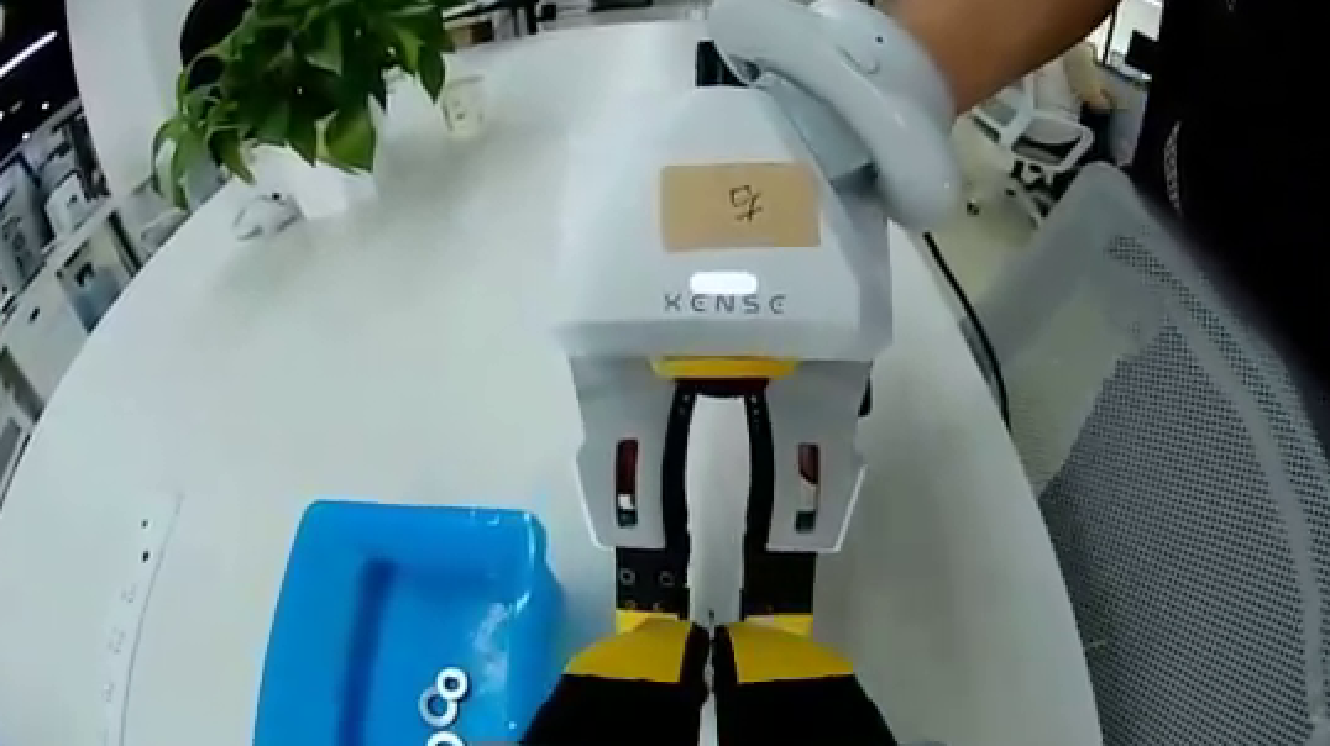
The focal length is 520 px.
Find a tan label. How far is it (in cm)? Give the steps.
Position in the image: (720, 206)
Endpoints: (660, 209), (816, 203)
Span in pixels = sqrt((816 - 660)^2 + (209 - 203)^2) = 156 px
Real span: about 2.6 cm
Distance from the camera = focal length * real span / span in pixels = 520 * 2.6 / 156 = 8.7 cm
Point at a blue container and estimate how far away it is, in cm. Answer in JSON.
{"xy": [401, 594], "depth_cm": 20.8}
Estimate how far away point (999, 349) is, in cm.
32.3
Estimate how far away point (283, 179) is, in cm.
44.0
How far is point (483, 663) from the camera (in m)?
0.19
